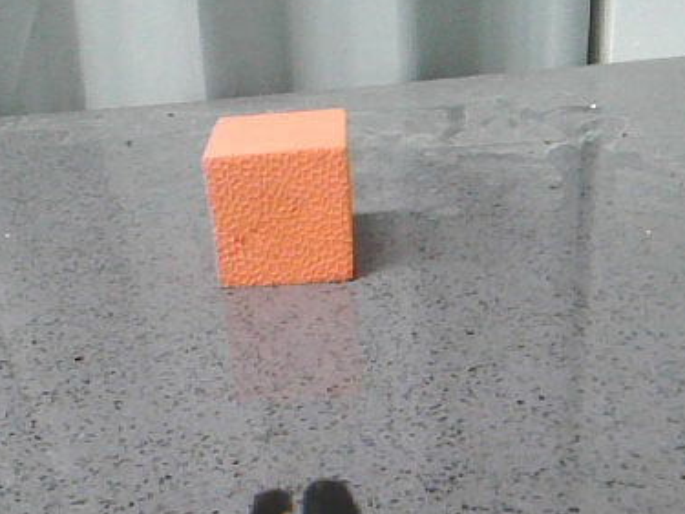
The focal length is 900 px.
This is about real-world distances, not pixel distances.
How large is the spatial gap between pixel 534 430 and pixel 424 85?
0.477 m

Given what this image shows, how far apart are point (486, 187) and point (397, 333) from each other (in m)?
0.169

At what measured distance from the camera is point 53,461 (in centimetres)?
27.5

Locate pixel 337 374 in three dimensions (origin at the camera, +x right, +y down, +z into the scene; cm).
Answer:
(-0.2, 4.1, 31.5)

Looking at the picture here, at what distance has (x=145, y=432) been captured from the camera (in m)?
0.288

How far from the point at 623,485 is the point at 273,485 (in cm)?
9.8

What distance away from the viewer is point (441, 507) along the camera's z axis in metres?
0.245

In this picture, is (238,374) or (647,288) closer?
(238,374)

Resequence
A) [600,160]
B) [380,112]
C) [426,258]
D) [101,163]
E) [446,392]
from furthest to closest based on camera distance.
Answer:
[380,112] > [101,163] > [600,160] > [426,258] > [446,392]

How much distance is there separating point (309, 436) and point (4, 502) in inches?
3.67

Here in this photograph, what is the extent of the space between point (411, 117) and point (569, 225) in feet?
0.724

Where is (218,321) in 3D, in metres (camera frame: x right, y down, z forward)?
(-0.050, 0.026, 0.360)

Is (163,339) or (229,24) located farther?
(229,24)

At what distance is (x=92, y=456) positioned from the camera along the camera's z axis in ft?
0.910

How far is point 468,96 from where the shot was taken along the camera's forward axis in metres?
0.674

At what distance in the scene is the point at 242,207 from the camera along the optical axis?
0.374m

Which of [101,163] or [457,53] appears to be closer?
[101,163]

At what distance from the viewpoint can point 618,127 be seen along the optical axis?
57.2 cm

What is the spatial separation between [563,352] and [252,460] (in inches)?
4.70

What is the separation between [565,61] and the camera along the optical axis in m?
0.727

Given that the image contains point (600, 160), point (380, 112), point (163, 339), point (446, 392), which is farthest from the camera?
point (380, 112)

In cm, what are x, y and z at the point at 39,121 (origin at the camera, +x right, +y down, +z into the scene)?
(-23.3, -10.4, 69.0)

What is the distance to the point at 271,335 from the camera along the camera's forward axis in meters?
0.345
